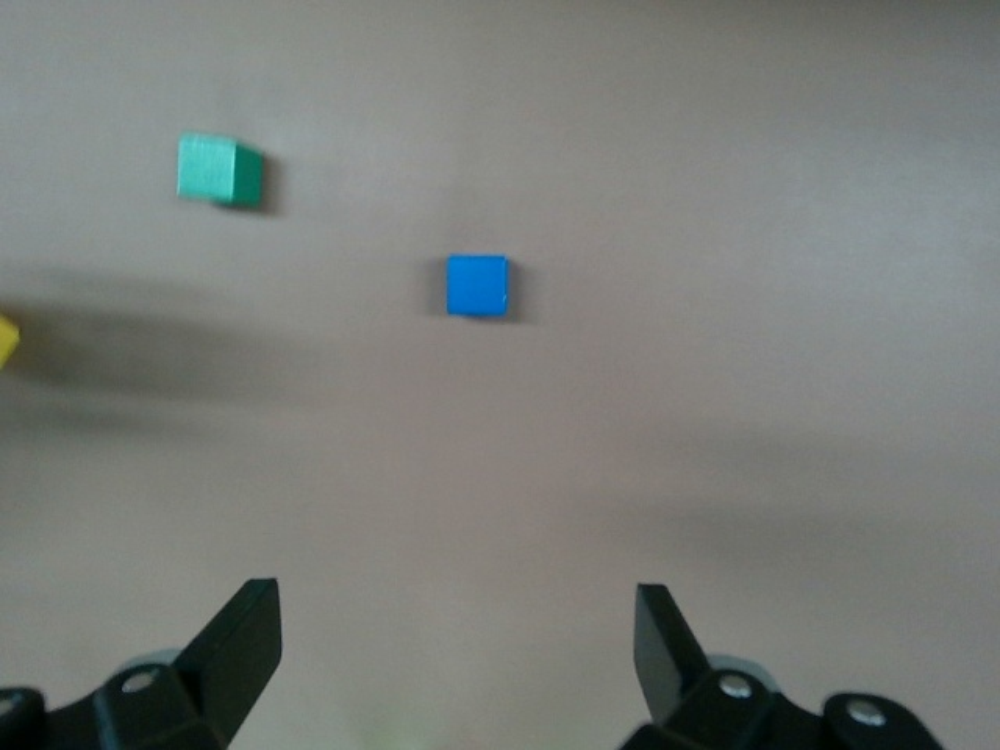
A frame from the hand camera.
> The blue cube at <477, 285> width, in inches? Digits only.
2.1
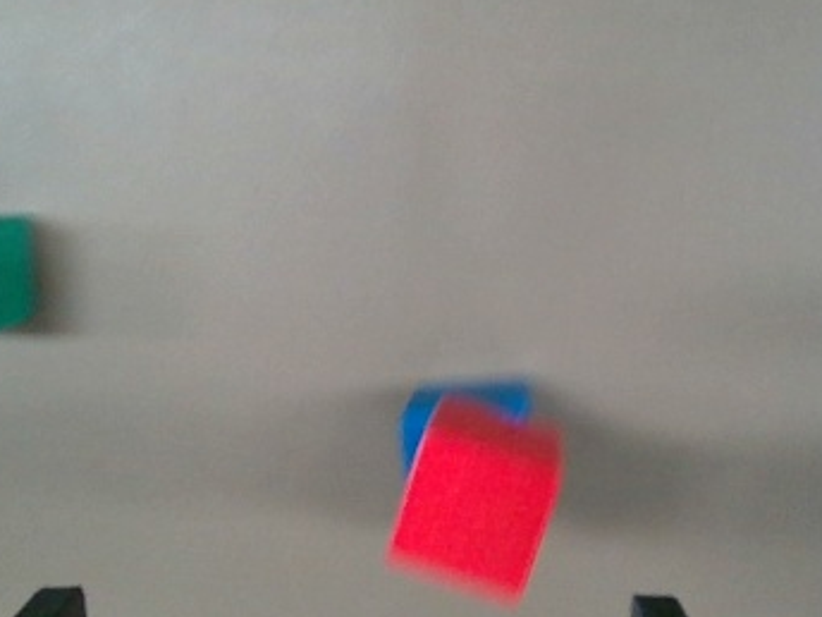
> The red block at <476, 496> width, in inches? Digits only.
2.0
